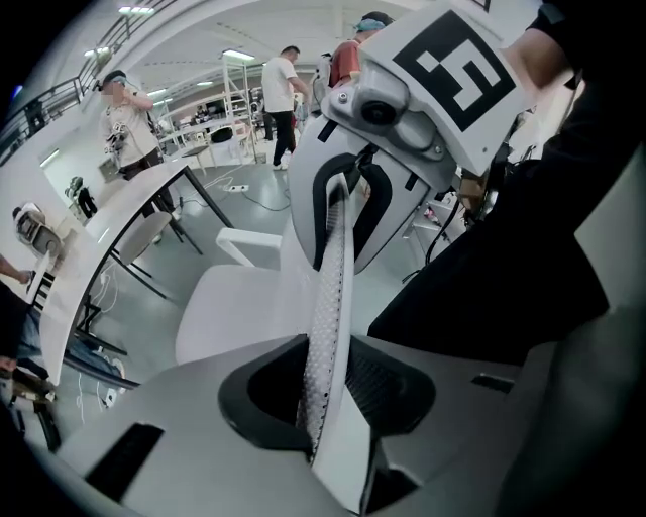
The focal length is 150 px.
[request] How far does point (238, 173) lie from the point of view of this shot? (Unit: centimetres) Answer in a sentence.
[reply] From the viewpoint of this photo, point (238, 173) is 186 cm away.
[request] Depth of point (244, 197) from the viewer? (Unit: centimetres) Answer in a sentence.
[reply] Point (244, 197) sits 152 cm from the camera.
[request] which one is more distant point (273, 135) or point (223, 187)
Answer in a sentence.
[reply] As for point (273, 135) and point (223, 187), the farther away is point (273, 135).
